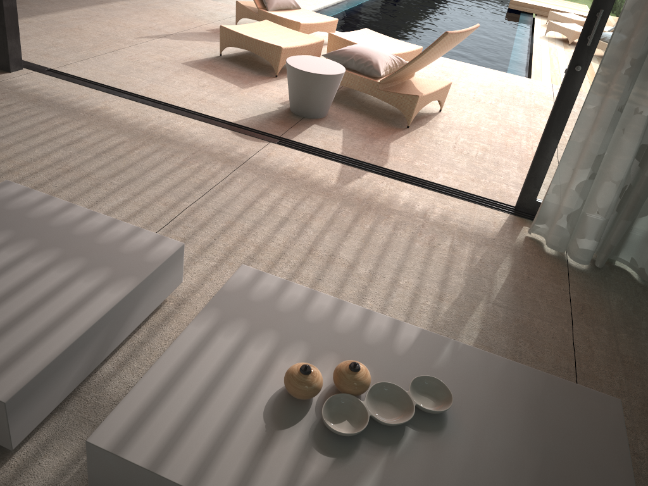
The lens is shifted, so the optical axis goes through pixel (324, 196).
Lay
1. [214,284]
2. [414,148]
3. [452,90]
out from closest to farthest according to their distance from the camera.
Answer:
[214,284]
[414,148]
[452,90]

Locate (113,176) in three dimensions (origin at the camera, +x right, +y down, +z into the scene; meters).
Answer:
(-1.18, -0.11, 3.14)

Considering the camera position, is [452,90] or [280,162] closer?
[280,162]

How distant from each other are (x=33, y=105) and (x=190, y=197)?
5.08 ft

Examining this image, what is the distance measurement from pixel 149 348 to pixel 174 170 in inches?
56.8

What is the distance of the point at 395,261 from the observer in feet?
9.38

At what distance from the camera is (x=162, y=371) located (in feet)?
5.55

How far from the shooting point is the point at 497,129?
196 inches

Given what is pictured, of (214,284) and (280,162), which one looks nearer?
(214,284)

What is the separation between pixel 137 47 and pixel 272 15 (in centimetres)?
165

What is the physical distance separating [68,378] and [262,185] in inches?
68.5

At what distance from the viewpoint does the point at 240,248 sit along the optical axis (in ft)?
8.98

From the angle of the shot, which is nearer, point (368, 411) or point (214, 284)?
point (368, 411)

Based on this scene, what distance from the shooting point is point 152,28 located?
19.8 ft

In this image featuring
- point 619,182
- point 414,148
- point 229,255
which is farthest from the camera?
point 414,148

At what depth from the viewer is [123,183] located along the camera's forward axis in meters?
3.09

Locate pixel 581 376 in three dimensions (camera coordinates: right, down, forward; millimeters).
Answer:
(1076, 753, 2338)

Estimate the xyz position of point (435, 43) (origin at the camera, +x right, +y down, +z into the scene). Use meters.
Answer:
(0.85, -1.16, 4.26)

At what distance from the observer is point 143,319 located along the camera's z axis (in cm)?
214

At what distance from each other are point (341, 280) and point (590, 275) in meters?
1.43

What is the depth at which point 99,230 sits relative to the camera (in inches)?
88.9

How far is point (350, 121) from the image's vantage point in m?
4.55

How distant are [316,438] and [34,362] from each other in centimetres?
86
